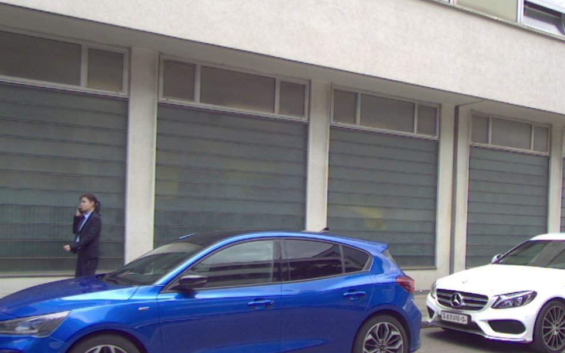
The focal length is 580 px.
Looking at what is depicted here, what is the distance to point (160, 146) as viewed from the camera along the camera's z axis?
9.34 meters

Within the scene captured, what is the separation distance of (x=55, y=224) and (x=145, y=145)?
1792 millimetres

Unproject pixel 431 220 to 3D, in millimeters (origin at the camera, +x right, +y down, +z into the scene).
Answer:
(3188, 916, 12414)

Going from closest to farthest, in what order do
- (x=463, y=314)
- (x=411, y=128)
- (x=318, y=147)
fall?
(x=463, y=314), (x=318, y=147), (x=411, y=128)

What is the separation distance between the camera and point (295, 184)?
35.0 feet

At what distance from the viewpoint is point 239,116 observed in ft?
33.0

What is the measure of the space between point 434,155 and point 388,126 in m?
1.36

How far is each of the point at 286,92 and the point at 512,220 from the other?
263 inches

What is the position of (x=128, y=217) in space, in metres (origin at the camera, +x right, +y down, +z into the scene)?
(-2.41, 0.61, 8.93)

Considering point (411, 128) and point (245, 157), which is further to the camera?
point (411, 128)

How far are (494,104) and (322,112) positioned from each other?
4362mm

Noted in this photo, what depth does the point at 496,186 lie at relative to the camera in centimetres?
1352

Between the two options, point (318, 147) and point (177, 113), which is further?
point (318, 147)

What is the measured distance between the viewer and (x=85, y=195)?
776 centimetres

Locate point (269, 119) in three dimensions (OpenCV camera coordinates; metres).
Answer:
(-0.25, -0.97, 10.46)

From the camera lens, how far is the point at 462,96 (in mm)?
12206

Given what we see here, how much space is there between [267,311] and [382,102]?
8292mm

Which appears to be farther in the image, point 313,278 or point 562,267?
point 562,267

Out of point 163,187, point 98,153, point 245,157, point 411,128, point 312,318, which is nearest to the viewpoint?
point 312,318

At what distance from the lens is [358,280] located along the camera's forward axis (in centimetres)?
561

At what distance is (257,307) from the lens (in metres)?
4.97

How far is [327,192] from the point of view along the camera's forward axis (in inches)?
437

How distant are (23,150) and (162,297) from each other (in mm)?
4721
